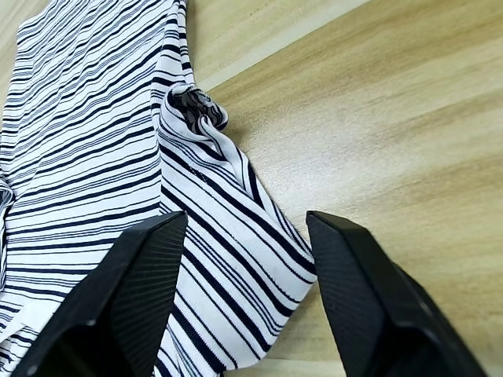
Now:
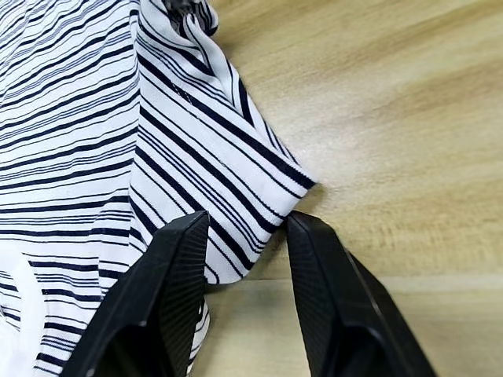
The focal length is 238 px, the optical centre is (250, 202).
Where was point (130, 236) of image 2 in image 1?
hidden
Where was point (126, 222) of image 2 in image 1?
hidden
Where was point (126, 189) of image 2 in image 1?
hidden
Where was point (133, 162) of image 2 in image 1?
hidden
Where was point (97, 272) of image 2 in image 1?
hidden
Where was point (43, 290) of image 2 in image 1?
hidden
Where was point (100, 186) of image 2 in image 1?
hidden
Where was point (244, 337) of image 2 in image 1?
out of view
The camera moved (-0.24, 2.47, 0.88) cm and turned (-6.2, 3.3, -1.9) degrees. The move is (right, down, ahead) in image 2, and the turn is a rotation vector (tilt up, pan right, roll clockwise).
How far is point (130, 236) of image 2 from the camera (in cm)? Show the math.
Same point in image 1: hidden, so can't triangulate
Depth by eye ≈ 13.4 cm
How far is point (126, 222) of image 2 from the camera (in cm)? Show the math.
Same point in image 1: hidden, so can't triangulate
Depth by eye ≈ 13.5 cm
